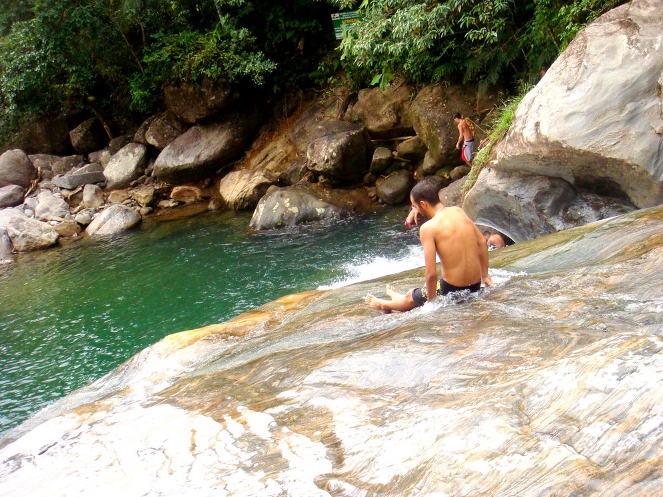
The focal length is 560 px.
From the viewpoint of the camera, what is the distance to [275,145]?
19.8 meters

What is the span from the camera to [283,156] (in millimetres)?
19196

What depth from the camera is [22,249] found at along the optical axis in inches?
702

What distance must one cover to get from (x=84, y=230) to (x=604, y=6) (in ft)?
55.0

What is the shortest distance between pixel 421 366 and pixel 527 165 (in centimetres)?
615

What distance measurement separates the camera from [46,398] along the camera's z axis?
8.17 meters

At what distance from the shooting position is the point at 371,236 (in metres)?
13.5

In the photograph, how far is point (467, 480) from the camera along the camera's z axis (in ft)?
8.47

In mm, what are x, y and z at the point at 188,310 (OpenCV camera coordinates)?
(-2737, 1195, 10747)

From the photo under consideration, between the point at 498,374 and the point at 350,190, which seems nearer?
the point at 498,374

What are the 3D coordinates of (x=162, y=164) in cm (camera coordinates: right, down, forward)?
(-598, -296, 1978)

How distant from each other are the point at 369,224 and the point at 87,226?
10689 mm

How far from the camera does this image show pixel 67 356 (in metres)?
9.57

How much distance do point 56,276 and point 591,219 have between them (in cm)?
1273

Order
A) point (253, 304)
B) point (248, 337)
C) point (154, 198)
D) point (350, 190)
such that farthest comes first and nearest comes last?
point (154, 198), point (350, 190), point (253, 304), point (248, 337)

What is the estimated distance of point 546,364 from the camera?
11.2ft

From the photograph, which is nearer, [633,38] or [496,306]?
[496,306]

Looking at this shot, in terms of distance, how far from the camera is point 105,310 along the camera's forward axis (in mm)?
11517

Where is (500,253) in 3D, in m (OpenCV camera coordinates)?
(2.36, 0.07, 7.81)

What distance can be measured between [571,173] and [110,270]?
36.4ft

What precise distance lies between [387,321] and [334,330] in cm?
57

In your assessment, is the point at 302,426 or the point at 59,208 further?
the point at 59,208

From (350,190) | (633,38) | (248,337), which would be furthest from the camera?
(350,190)
